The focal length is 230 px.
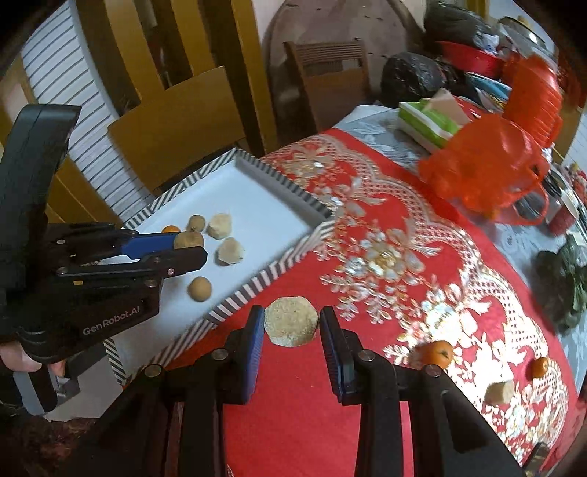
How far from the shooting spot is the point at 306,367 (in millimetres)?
207

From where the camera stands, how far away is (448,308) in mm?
214

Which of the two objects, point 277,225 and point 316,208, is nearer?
point 316,208

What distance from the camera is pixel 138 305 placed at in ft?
0.286

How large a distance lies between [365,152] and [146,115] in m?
0.596

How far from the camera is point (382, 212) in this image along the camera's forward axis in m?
0.294

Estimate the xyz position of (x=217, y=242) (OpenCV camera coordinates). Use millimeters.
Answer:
(-98, -14, 295)

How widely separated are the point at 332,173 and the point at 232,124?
479mm

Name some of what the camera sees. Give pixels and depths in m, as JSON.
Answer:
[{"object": "pale peeled chunk", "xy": [291, 322], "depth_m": 0.119}]

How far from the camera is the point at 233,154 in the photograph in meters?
0.357

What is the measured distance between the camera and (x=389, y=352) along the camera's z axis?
0.202 m

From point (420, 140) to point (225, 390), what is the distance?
0.505 m

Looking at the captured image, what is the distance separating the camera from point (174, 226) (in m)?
0.286

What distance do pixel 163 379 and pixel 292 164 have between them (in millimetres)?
366

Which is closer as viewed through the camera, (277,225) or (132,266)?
(132,266)

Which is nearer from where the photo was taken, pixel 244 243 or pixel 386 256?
pixel 386 256

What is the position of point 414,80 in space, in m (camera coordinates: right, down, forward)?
(0.474, -0.654, 0.565)

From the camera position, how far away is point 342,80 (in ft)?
2.200
